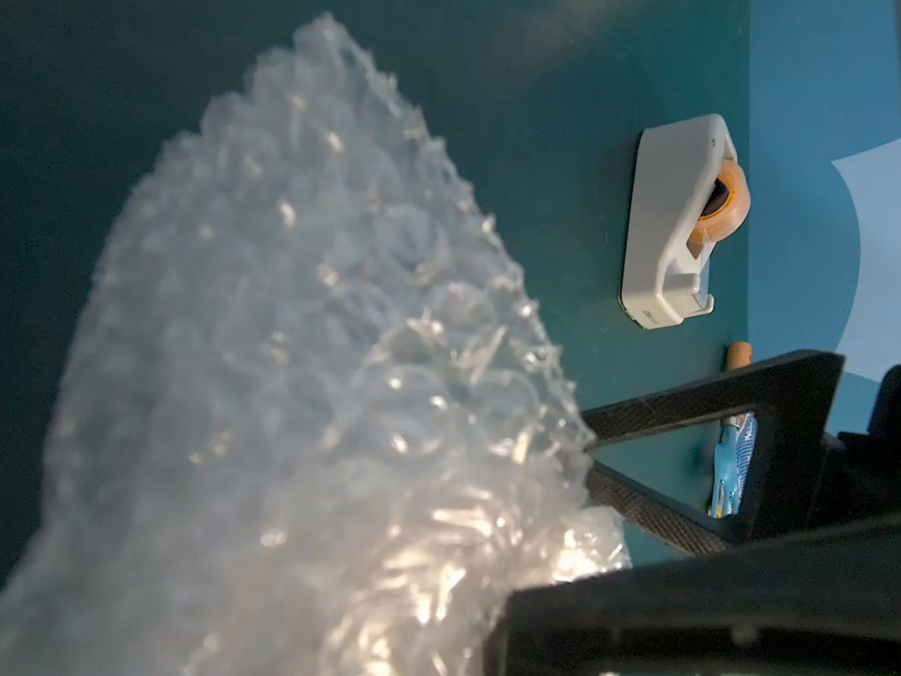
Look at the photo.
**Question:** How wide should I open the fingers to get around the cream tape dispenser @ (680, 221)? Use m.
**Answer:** ~0.067 metres

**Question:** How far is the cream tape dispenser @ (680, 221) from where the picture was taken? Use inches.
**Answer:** ~10.6 inches

